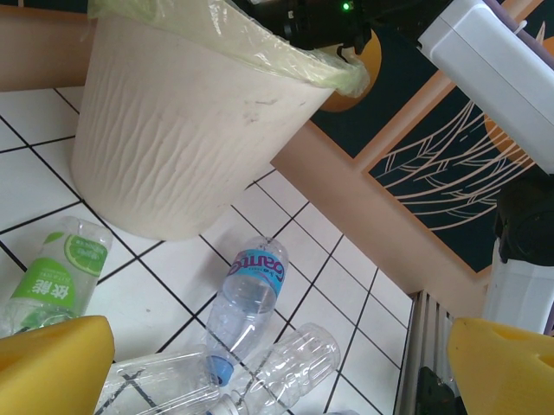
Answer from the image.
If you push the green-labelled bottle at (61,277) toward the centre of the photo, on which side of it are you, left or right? left
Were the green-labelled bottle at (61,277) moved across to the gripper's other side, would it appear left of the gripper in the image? no
